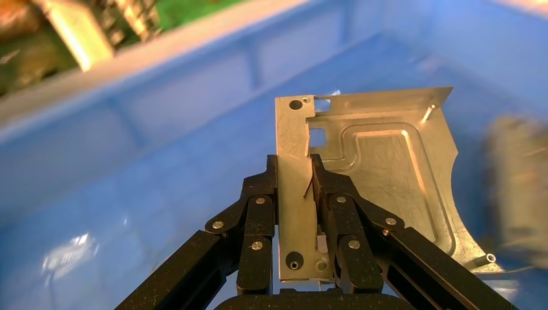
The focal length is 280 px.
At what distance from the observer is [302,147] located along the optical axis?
0.167m

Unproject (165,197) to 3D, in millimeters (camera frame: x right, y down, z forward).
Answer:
(-102, 36, 260)

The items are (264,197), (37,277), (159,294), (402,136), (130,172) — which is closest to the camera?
(159,294)

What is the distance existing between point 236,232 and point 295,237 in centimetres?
4.3

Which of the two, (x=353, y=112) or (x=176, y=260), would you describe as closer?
(x=176, y=260)

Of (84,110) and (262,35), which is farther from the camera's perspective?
(262,35)

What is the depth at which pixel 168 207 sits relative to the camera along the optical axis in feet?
0.834

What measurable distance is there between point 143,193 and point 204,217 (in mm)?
68

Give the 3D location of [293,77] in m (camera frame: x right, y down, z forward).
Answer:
(0.022, -0.097, 0.336)

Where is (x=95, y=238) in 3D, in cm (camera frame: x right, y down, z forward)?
(-15.6, 7.0, 24.3)

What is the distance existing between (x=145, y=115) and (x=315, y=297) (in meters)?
0.245

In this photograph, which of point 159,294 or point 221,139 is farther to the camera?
point 221,139

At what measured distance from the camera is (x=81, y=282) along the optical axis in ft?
0.728

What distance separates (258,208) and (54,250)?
0.228m

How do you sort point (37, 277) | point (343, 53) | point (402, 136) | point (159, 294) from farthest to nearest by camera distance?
point (343, 53), point (37, 277), point (402, 136), point (159, 294)

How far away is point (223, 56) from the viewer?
271mm

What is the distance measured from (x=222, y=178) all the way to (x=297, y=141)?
0.393 feet

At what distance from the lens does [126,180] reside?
0.275 m

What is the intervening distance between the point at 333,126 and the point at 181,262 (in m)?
0.138

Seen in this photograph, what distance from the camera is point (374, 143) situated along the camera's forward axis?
18.6 cm

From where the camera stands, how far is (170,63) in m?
0.246

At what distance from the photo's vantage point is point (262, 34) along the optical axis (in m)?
0.278

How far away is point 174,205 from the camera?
0.255 meters
